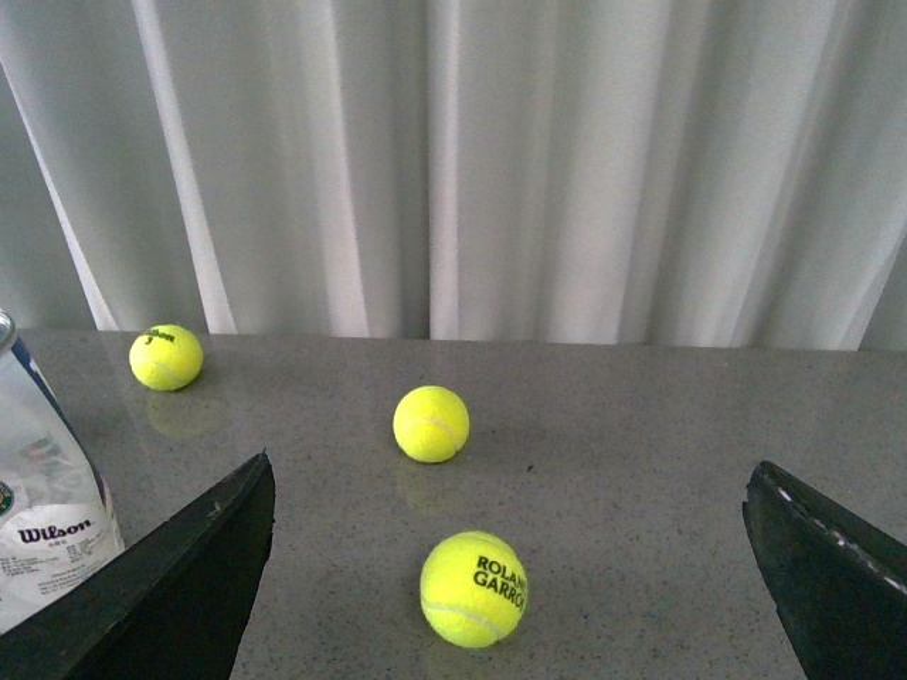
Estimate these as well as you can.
With respect to the fingers, the can at [43, 483] is located on the left.
The can at [43, 483] appears at a camera distance of 11.0 in.
